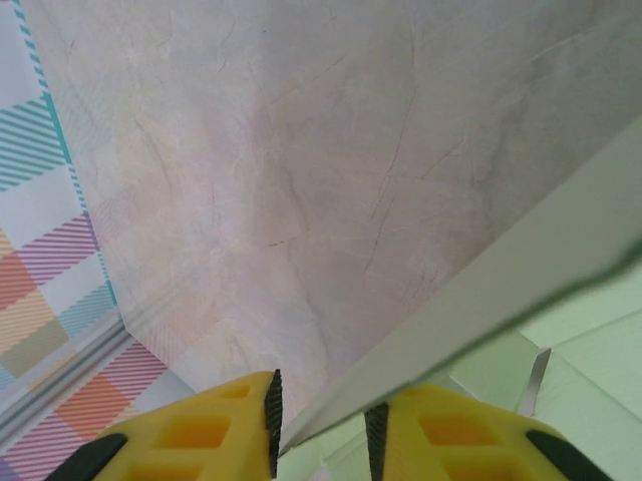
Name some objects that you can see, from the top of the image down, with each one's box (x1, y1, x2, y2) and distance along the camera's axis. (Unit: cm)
- colorful checkered cloth: [0, 0, 119, 407], 55.4 cm
- colorful checkered cloth: [0, 339, 193, 481], 73.3 cm

